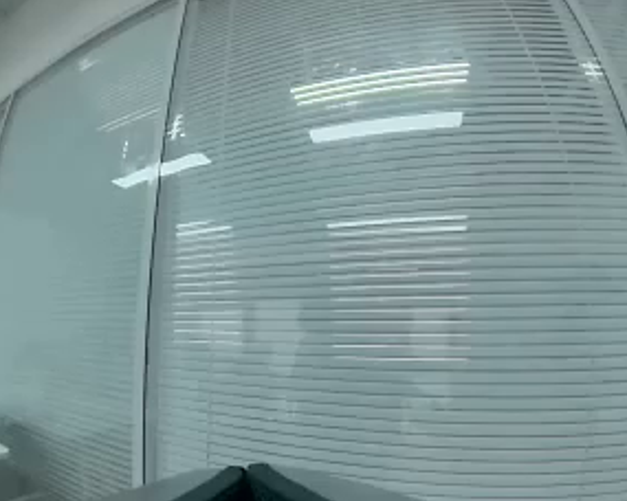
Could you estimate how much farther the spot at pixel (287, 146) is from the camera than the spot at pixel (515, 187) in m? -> Around 0.122 m
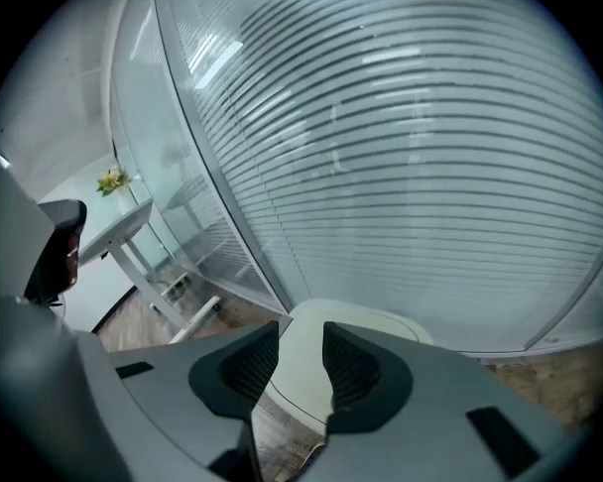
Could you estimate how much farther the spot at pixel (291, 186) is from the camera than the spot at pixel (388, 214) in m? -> Around 0.068 m
